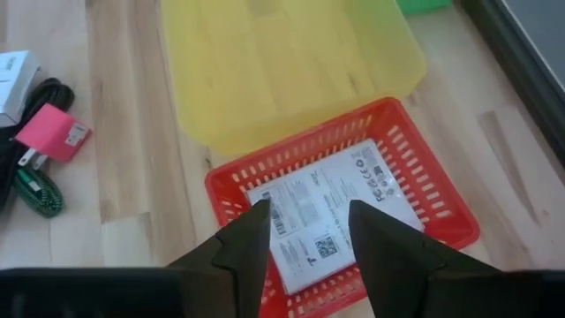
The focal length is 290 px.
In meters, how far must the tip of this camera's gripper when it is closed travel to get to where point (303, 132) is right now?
0.10

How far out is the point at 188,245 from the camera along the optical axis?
0.24m

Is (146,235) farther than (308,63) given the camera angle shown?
No

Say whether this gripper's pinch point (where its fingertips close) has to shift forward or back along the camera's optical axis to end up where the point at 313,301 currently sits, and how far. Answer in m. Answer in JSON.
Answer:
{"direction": "forward", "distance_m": 0.084}

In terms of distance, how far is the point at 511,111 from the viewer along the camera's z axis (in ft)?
0.88

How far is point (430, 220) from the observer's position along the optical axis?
216mm

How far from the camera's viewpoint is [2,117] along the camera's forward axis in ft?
0.77

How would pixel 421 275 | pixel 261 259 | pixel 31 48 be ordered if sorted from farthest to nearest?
pixel 31 48
pixel 261 259
pixel 421 275

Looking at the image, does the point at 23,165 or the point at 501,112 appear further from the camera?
the point at 501,112

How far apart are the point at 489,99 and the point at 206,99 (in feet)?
0.91

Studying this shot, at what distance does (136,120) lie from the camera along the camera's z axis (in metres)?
0.28

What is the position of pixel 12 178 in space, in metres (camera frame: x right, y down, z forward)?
(-0.238, 0.015, 0.249)

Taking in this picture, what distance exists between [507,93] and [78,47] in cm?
44.7

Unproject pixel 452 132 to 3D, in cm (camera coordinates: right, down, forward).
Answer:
(15.7, -2.7, 26.5)

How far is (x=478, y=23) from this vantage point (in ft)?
0.97

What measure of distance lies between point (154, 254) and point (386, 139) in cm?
21.6

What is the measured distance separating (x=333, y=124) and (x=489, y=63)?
0.657 feet

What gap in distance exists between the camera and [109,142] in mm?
273

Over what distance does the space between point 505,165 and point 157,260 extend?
314 millimetres

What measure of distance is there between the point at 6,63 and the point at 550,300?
388 mm

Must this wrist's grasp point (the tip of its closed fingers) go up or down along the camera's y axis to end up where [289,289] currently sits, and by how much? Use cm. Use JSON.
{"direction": "down", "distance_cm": 7.5}

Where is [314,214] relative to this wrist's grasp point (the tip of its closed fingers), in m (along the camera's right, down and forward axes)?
(0.014, 0.023, 0.117)

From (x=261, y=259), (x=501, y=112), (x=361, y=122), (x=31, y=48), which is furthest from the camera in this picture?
(x=31, y=48)

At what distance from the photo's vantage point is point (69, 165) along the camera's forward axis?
26.7cm

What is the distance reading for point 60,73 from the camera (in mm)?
299

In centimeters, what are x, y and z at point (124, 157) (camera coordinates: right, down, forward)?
(-15.0, -0.4, 26.8)

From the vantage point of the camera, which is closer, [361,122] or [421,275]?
[421,275]
